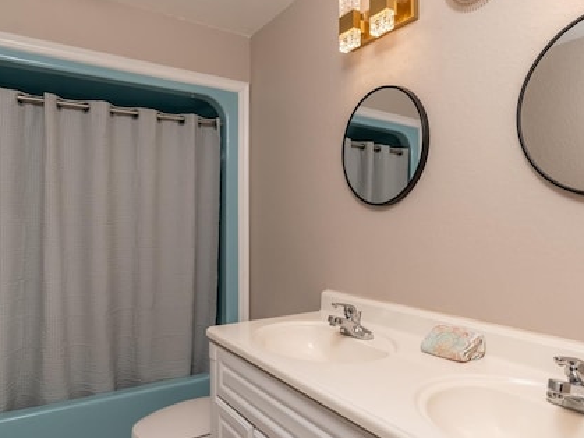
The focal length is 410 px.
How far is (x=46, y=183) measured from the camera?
2.08 m

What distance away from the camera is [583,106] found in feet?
3.09

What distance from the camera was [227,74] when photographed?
2345mm

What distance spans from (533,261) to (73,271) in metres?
2.07

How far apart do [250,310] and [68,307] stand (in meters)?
0.93

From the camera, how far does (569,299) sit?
3.16 ft

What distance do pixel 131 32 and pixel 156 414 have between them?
1.83 m

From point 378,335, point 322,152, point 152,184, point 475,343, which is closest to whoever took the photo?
point 475,343

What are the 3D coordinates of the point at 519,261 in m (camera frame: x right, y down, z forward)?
(0.61, 0.11, 1.07)

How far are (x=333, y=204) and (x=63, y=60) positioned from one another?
1.44 metres

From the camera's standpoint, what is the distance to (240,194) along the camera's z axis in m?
2.38

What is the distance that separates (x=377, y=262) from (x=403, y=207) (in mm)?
241

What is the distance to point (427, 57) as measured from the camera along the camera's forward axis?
4.32 ft

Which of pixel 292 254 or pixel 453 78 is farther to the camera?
pixel 292 254

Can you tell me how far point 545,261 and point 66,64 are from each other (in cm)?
211

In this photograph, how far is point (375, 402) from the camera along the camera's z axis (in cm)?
84

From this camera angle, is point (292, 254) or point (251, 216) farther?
point (251, 216)

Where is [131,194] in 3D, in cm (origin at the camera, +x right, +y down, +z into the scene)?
(-88, -14, 228)

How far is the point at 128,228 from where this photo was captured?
2260 millimetres

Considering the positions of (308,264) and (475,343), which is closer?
(475,343)

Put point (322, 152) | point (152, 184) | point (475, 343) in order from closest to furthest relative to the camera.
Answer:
1. point (475, 343)
2. point (322, 152)
3. point (152, 184)

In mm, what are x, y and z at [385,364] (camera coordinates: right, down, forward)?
(250, 386, 1083)

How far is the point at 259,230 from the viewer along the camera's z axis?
229 cm
